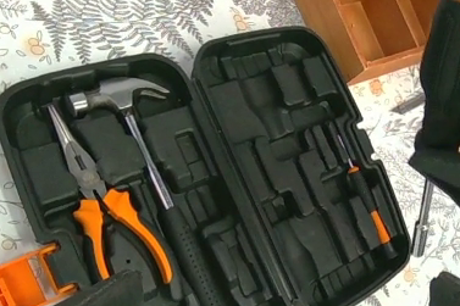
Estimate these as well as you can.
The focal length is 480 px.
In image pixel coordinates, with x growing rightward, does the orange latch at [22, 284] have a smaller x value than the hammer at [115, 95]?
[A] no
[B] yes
B
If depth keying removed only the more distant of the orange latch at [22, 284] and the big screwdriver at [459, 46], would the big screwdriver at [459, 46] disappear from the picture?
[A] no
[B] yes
A
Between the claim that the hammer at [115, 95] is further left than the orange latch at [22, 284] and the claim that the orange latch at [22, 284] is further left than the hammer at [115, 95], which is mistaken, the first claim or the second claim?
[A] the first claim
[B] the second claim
A
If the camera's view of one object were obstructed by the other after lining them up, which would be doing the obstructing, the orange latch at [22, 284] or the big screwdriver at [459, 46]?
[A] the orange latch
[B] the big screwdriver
B
